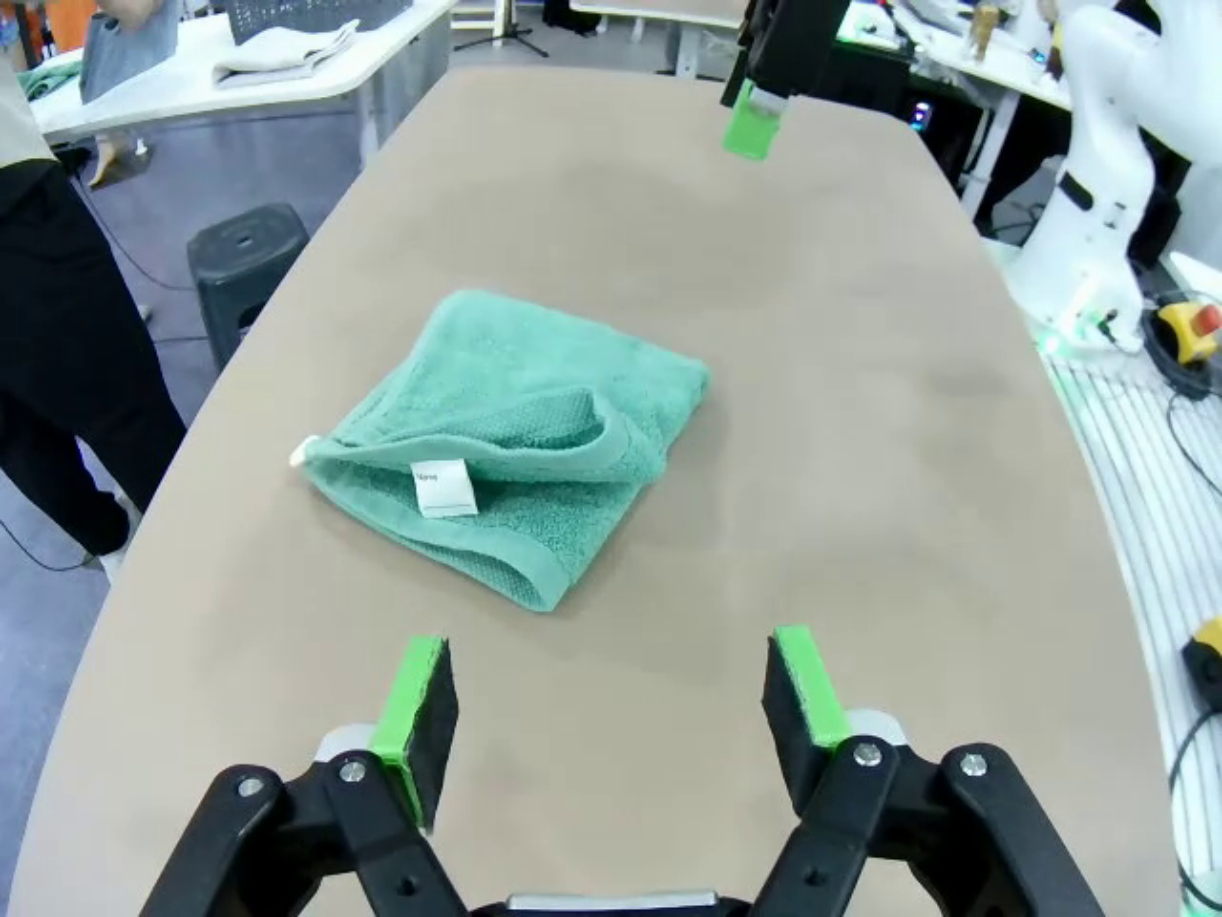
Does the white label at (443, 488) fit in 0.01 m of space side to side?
No.
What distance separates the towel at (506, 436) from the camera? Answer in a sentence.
The towel at (506, 436) is at a depth of 0.370 m.
